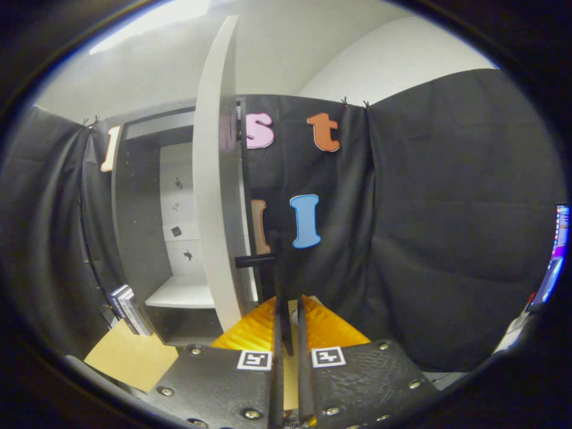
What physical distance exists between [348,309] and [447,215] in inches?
35.18

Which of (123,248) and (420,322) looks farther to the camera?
(420,322)

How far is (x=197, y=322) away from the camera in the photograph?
59.4 centimetres

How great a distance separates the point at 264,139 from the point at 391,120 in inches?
27.79

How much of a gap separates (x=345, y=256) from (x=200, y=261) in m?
0.752

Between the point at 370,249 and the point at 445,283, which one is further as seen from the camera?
the point at 370,249

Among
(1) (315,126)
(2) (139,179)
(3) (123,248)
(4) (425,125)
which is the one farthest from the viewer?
(1) (315,126)

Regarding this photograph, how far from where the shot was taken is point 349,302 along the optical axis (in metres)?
1.077

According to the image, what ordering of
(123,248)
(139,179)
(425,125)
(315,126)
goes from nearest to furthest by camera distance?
(123,248) → (139,179) → (425,125) → (315,126)

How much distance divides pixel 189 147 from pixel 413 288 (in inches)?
49.93

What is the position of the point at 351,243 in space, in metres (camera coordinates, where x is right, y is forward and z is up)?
(0.362, 1.030, -0.186)

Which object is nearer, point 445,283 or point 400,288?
point 445,283

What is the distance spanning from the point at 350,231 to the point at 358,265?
0.252m

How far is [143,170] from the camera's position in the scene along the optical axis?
0.524m

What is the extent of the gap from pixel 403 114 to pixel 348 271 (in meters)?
1.063

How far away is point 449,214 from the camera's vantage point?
1.981ft

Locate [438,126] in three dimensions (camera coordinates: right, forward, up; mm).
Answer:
(677, 584, 464)

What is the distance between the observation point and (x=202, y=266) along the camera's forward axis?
2.340 ft

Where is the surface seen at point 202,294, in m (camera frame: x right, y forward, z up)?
(-0.266, 0.530, -0.285)

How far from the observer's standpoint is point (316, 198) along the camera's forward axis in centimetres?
99.6

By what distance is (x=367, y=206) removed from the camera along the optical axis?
3.304 ft

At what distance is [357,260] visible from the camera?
1.043m

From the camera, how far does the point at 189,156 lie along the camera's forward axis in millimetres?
697
